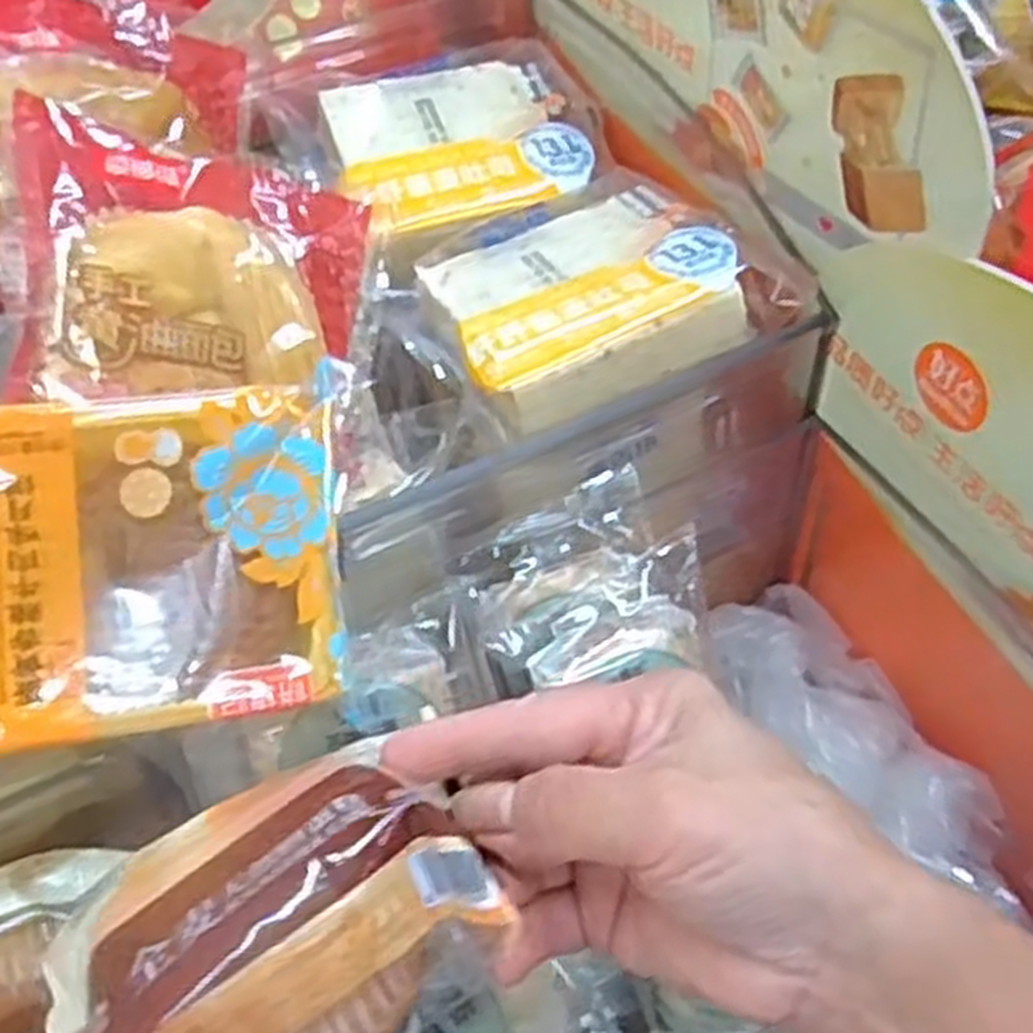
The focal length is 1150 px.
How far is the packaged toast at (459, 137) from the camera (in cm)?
52.5
